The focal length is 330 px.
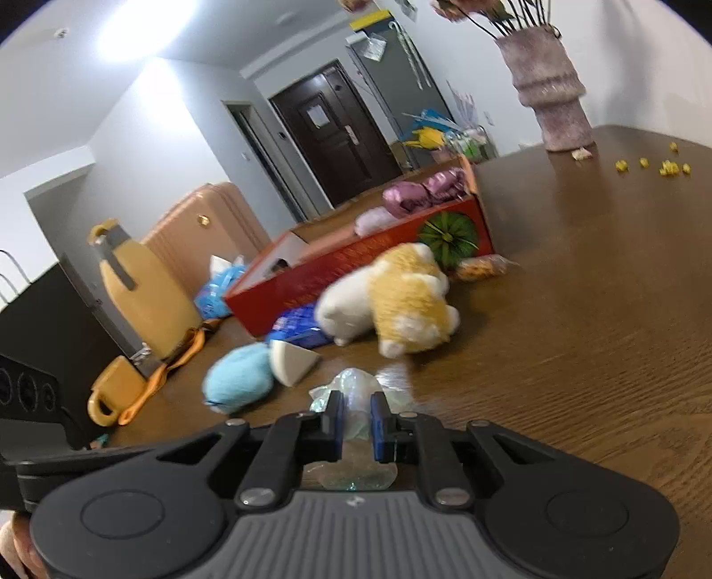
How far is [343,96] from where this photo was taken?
12.598 feet

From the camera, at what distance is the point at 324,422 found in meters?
0.101

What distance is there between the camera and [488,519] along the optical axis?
0.157 feet

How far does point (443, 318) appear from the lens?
0.221 m

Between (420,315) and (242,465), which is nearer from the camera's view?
(242,465)

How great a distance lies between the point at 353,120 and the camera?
4027mm

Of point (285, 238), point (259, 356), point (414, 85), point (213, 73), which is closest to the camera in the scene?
point (259, 356)

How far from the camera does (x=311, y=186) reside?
14.593 ft

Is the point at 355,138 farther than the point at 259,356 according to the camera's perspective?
Yes

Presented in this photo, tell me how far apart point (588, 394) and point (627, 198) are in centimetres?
26.3

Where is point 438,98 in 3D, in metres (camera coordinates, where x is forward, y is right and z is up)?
(2.397, 0.721, 1.982)

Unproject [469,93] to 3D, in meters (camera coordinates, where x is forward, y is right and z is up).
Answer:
(1.578, 0.682, 1.384)

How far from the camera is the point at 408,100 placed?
8.044ft

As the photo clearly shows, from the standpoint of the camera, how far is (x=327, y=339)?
31.7 centimetres

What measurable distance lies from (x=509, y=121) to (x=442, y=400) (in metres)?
1.584

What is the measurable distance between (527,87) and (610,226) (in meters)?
0.368

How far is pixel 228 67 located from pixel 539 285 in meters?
4.697

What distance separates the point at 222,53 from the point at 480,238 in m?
4.155

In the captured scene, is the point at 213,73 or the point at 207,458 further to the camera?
the point at 213,73

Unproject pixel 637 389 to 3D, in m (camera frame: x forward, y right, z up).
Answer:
(0.125, 0.147, -0.036)

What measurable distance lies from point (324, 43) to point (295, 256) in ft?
15.364

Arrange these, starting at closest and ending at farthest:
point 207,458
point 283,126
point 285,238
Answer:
point 207,458
point 285,238
point 283,126

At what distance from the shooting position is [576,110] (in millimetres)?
395
